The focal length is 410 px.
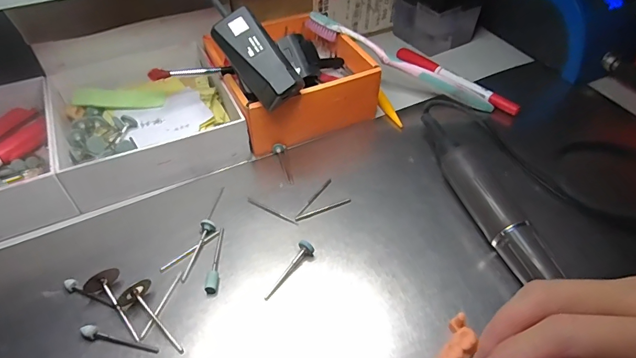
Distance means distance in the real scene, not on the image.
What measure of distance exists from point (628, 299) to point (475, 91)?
259 millimetres

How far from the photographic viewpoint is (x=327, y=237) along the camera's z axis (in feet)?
0.906

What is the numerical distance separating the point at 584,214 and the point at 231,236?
0.822 ft

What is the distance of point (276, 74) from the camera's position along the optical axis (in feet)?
0.900

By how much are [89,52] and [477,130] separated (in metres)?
0.346

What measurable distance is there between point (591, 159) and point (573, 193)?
1.94 inches

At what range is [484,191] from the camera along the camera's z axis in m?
0.274

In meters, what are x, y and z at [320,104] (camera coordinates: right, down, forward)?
(0.002, -0.059, 0.326)

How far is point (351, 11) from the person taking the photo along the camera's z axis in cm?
43.7

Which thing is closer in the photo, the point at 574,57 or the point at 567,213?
the point at 567,213

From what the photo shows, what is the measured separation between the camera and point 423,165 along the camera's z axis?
0.320m

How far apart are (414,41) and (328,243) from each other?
0.957 feet

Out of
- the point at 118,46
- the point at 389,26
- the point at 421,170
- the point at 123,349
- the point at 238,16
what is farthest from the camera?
the point at 389,26

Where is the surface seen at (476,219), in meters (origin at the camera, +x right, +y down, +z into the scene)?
(0.107, 0.028, 0.274)

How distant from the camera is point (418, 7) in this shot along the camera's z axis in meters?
0.429

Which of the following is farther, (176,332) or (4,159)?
(4,159)

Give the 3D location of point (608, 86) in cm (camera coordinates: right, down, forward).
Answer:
(29.6, -9.3, 41.2)

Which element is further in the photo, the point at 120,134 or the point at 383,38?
the point at 383,38

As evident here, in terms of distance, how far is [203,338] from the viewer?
0.227 m

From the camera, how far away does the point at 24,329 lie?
0.231 m

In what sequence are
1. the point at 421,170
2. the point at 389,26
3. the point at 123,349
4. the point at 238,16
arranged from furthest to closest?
the point at 389,26
the point at 421,170
the point at 238,16
the point at 123,349

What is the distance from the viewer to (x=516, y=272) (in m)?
0.246

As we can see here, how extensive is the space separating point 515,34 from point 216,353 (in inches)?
17.56
